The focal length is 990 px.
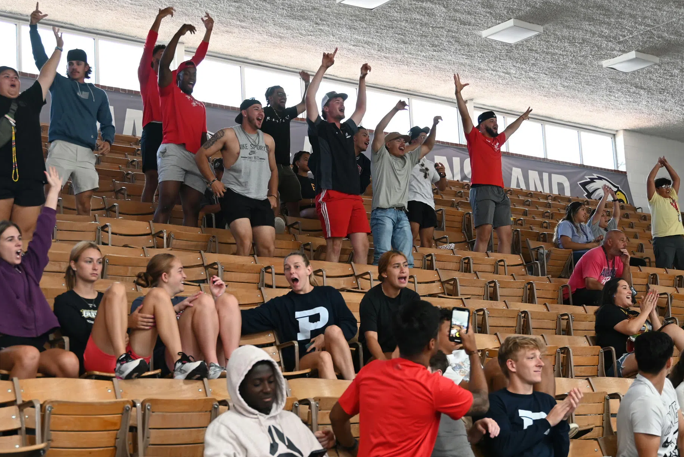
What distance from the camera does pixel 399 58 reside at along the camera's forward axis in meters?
14.0

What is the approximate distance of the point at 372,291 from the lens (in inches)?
245

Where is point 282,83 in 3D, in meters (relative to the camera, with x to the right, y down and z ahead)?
(-0.89, -2.16, 14.83)

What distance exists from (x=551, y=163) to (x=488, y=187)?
729 cm

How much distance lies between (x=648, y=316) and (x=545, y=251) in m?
3.36

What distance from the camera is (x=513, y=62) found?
14.3m

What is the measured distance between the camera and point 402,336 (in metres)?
3.96

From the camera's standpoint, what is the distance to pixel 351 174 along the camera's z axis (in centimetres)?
848

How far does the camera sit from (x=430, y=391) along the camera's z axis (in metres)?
3.84

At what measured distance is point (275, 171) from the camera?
8393 mm

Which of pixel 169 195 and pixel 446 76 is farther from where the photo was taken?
pixel 446 76

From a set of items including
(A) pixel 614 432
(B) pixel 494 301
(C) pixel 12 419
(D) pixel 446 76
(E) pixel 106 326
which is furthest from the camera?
(D) pixel 446 76

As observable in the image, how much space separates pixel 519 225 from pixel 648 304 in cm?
543

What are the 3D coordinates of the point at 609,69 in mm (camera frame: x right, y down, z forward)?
(3916, -2330, 14785)

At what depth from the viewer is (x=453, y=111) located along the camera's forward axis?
16.7 meters

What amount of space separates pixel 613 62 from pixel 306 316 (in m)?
9.34

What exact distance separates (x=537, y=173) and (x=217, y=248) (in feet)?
32.4

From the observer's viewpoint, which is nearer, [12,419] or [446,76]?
[12,419]

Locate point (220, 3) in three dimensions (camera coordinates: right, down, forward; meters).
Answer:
(-1.46, -2.69, 11.89)

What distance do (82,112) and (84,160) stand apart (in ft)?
1.30

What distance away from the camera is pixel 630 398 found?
5.04m

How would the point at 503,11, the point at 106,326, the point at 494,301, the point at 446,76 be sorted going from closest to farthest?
the point at 106,326 → the point at 494,301 → the point at 503,11 → the point at 446,76

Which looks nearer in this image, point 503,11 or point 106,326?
point 106,326
